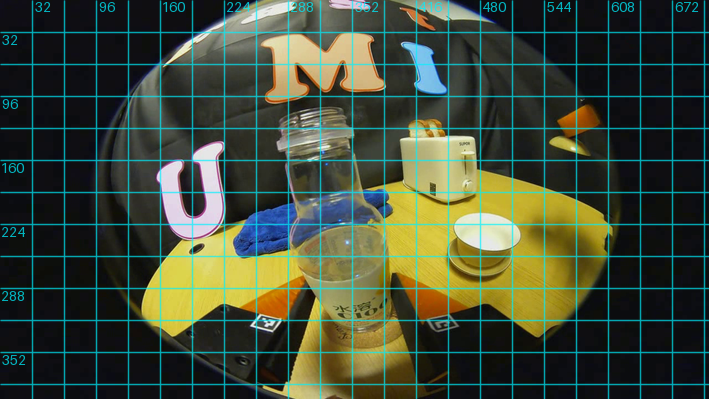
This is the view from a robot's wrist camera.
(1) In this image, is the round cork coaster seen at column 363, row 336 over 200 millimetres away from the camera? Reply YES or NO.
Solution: NO
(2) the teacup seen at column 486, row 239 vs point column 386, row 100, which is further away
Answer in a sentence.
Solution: Point column 386, row 100 is deeper.
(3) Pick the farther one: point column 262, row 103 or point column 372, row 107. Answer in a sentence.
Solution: Point column 372, row 107 sits farther back.
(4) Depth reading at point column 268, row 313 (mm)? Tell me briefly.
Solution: 73 millimetres.
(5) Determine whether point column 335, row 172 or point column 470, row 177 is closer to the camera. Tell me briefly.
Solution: Should be point column 335, row 172.
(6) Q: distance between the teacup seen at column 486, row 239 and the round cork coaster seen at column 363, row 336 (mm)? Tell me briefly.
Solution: Just about 182 millimetres.
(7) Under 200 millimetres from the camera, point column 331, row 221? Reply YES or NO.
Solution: YES
